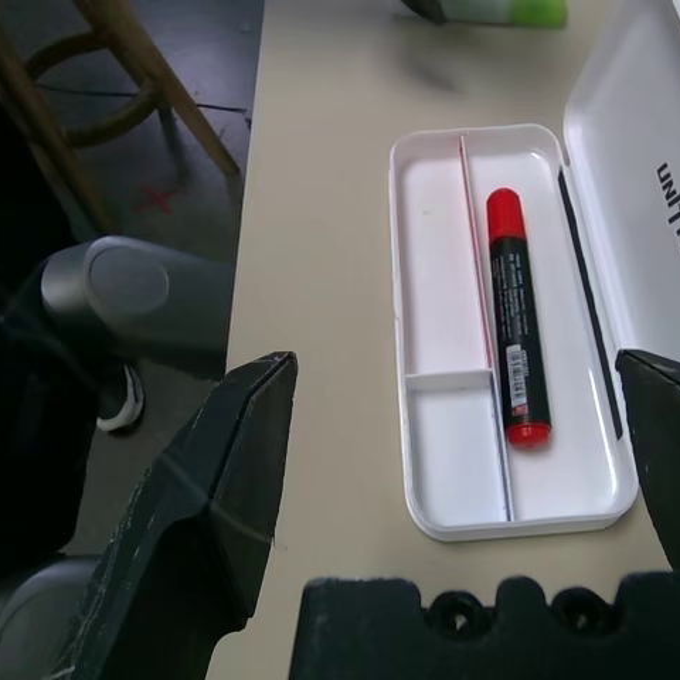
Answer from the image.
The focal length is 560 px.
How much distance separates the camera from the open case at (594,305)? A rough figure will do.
Approximately 10 inches.
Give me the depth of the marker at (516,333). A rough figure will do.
About 9 inches.
